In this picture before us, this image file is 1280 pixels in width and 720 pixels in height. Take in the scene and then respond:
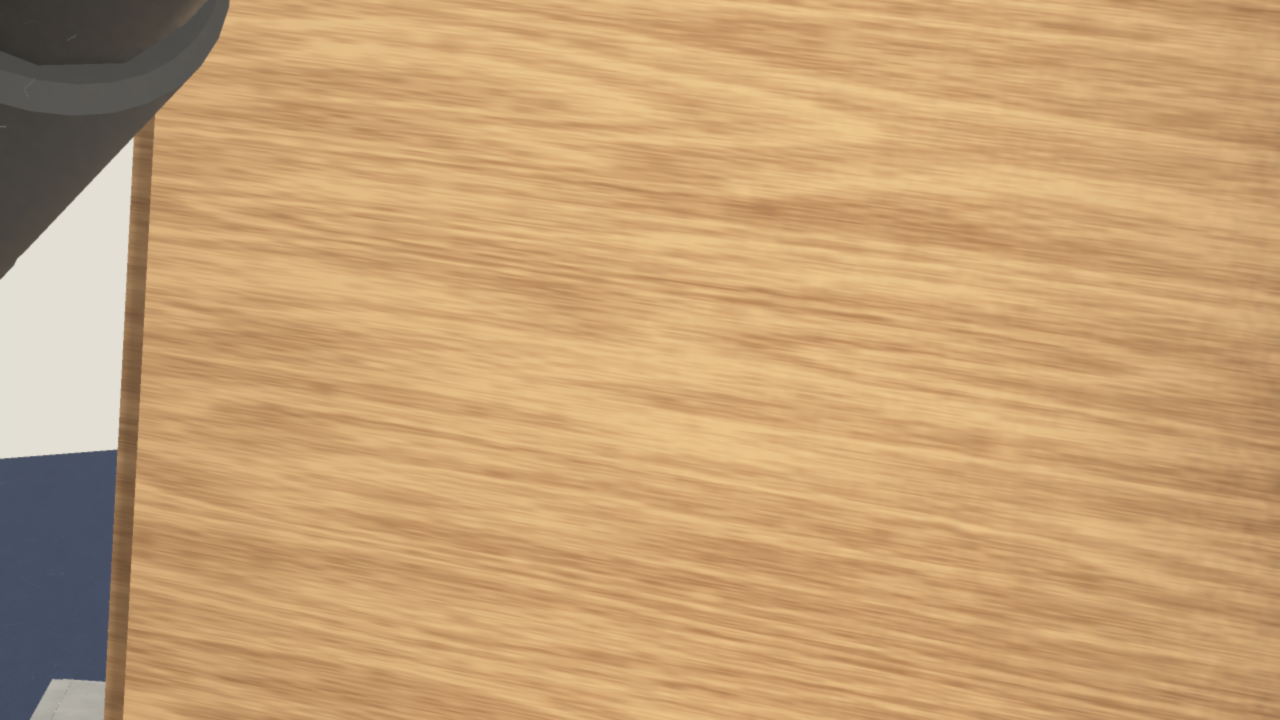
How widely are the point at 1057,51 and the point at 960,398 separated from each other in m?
0.065

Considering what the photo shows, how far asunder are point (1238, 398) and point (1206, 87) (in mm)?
55

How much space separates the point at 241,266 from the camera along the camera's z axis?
63.4cm

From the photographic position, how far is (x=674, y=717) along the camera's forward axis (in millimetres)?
609

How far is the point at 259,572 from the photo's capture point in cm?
64.2

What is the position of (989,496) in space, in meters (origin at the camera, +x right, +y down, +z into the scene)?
(0.063, 0.025, 0.578)

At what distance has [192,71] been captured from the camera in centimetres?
44.2

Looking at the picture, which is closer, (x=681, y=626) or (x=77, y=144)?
(x=77, y=144)

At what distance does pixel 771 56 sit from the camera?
584 mm

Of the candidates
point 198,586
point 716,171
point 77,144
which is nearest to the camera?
point 77,144

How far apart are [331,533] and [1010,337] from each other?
14.7cm

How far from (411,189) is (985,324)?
118mm

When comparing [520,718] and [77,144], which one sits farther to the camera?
[520,718]

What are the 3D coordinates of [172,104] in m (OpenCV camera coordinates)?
(-0.093, -0.051, 0.635)

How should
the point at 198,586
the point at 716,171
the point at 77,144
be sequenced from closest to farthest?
1. the point at 77,144
2. the point at 716,171
3. the point at 198,586

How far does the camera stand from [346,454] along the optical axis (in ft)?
2.067

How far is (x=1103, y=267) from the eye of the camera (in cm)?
56.4

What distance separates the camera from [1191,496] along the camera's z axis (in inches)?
22.19

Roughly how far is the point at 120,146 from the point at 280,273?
0.182m

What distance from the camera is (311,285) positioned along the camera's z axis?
2.060ft

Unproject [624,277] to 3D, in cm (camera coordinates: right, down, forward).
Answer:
(-0.3, -1.6, 60.1)

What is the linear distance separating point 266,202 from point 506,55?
61 mm
